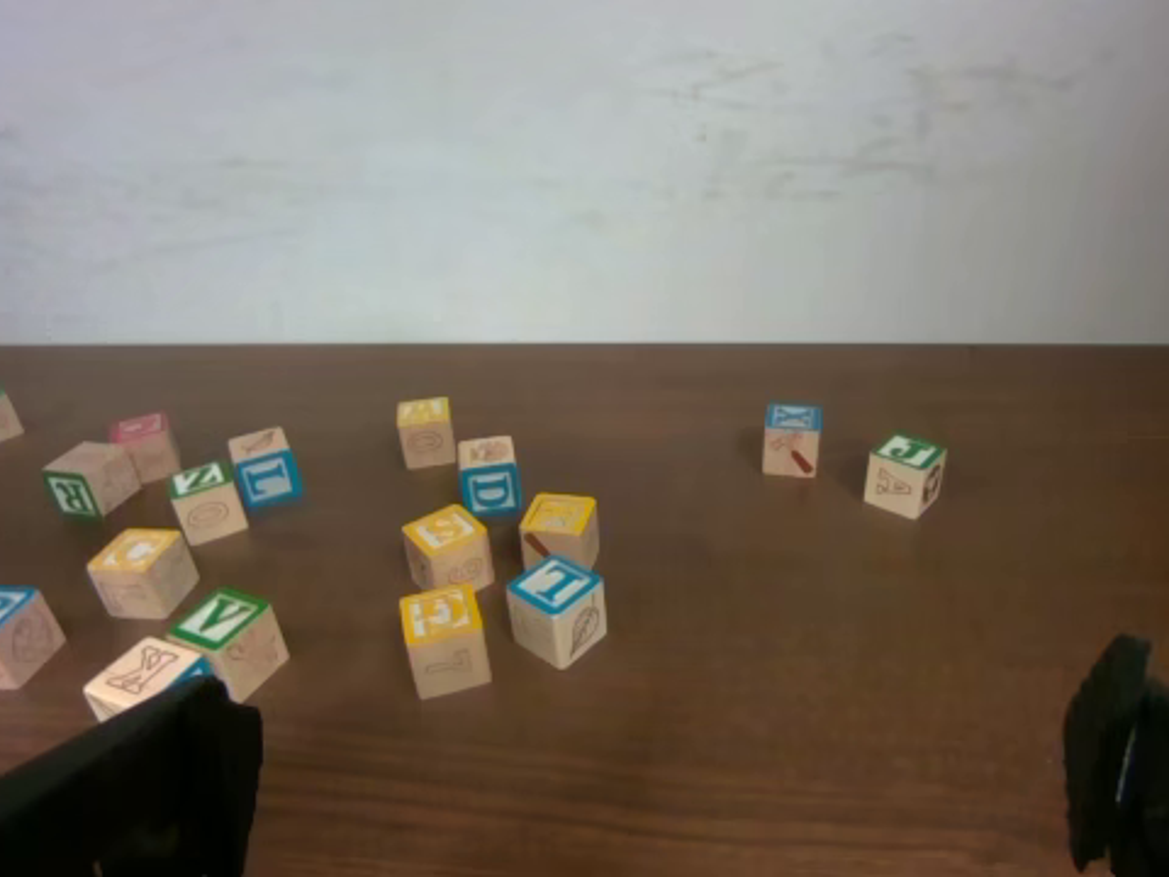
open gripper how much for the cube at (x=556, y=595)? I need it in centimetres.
4.6
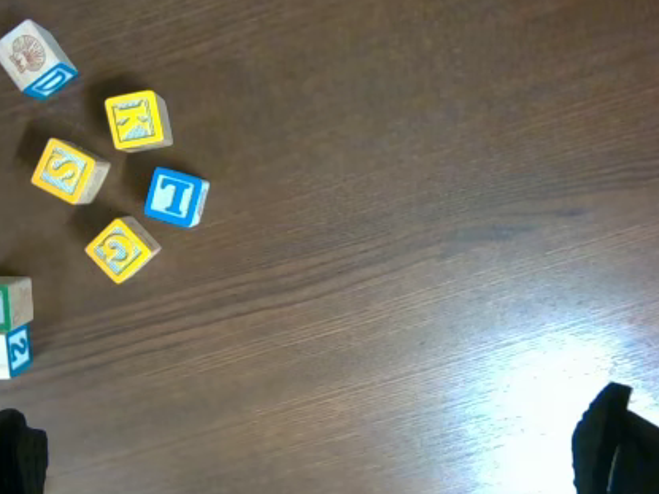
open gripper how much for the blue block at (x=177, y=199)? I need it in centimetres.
3.3
